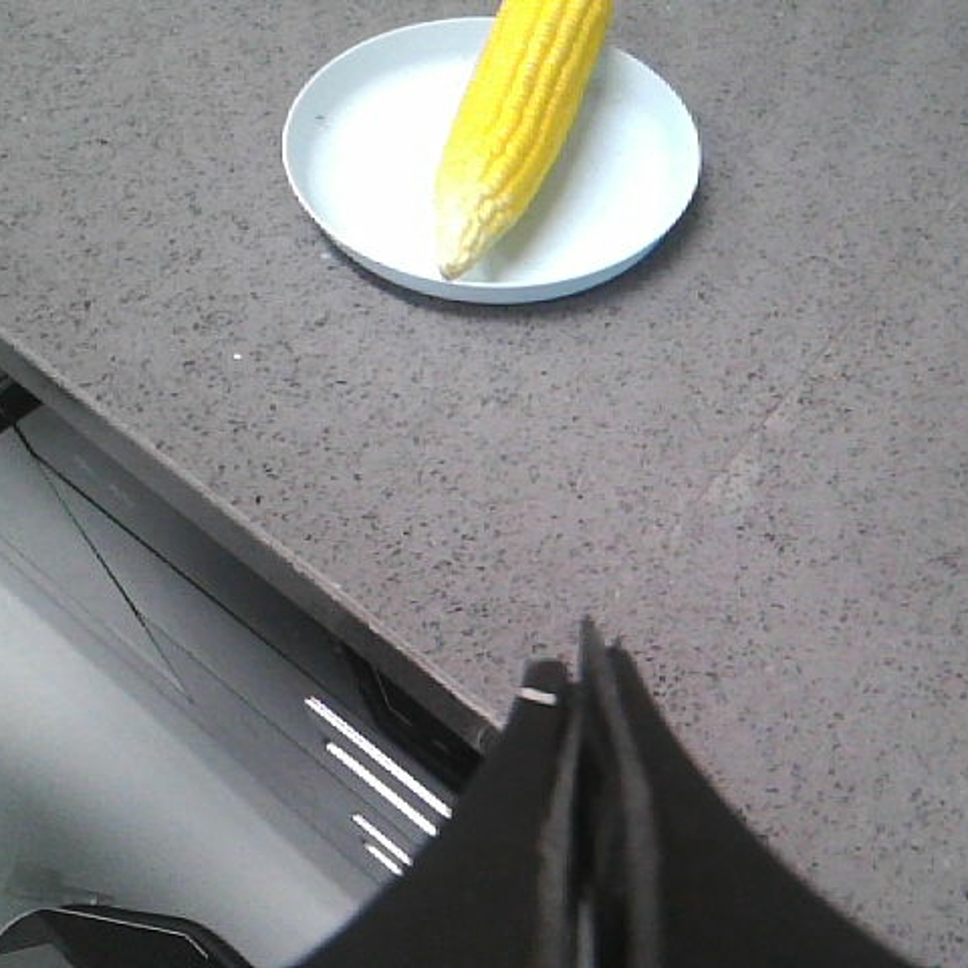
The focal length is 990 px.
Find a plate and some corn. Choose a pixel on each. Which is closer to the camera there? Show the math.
Plate: at (364, 136), depth ≈ 46.6 cm
Corn: at (521, 101), depth ≈ 41.2 cm
Compare the depths: 41.2 < 46.6
Answer: corn
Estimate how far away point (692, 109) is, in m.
0.500
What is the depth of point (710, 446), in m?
0.380
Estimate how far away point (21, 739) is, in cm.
110.9
